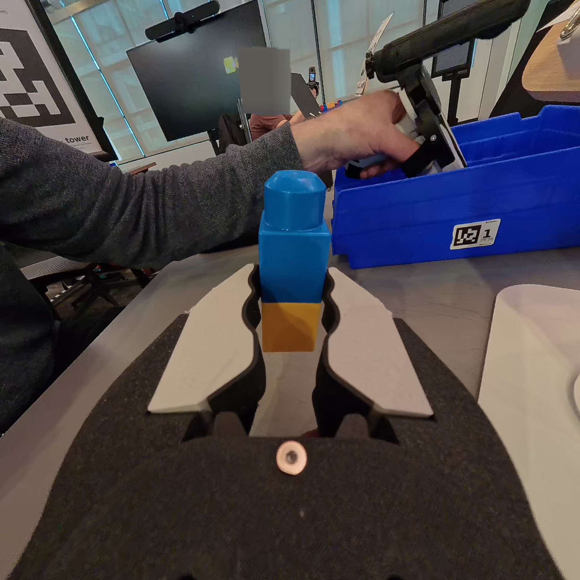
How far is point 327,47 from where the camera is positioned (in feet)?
12.50

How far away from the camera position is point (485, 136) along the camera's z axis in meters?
0.35

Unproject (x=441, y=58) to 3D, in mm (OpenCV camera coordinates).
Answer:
(804, -1230, 1294)

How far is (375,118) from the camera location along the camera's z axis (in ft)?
0.87

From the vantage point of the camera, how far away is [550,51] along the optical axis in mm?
144

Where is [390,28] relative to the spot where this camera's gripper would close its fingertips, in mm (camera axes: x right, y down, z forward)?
(1494, -3885, 3478)

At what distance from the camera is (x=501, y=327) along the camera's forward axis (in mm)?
194

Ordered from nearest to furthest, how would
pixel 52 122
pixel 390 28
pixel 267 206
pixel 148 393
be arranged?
1. pixel 148 393
2. pixel 267 206
3. pixel 52 122
4. pixel 390 28

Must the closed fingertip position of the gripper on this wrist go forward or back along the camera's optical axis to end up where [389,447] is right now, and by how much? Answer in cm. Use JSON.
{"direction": "back", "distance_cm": 9.2}

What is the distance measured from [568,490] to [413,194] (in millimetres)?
221

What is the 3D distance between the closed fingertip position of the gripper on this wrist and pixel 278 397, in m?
0.11

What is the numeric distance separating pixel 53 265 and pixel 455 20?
2.350 feet

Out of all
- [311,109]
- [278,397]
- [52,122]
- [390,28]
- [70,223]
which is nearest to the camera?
[278,397]

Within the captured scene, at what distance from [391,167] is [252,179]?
182 mm

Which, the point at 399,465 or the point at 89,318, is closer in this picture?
the point at 399,465

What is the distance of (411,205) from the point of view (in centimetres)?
24.0

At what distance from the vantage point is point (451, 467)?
52 mm

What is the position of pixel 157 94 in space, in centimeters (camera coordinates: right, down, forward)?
(-172.4, -253.9, 315.9)

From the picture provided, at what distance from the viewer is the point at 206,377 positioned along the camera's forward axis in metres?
0.07

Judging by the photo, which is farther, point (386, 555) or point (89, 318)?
point (89, 318)

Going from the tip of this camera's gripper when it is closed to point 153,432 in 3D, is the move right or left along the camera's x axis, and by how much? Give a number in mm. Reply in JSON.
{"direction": "left", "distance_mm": 32}

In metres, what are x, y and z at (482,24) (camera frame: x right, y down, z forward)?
(0.167, -0.230, 0.211)

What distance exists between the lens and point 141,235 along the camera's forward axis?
1.172 feet

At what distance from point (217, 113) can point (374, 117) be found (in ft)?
12.45

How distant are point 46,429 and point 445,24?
1.680 ft

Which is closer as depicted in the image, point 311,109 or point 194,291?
point 194,291

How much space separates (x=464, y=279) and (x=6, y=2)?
90.4 centimetres
